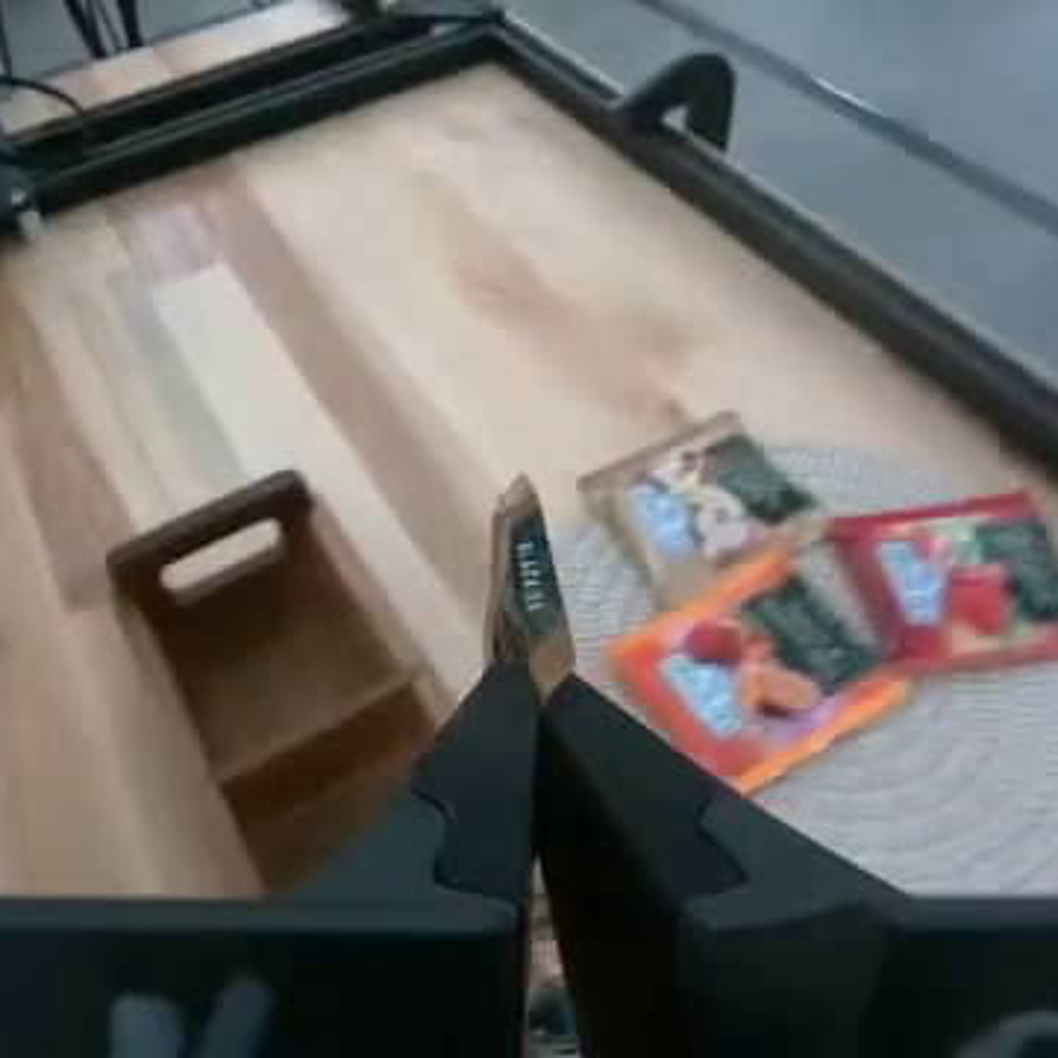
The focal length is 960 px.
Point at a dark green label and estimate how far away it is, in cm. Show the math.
Pixel: (824, 650)
Edges: (765, 595), (851, 680)
Size in the image = √((851 - 765)² + (680 - 595)²) = 121 px
True size ≈ 3.9 cm
Distance = focal length × true size / size in the image = 960 × 3.9 / 121 = 30.9 cm
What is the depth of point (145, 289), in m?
0.498
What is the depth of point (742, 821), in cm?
6.9
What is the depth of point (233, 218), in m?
0.531
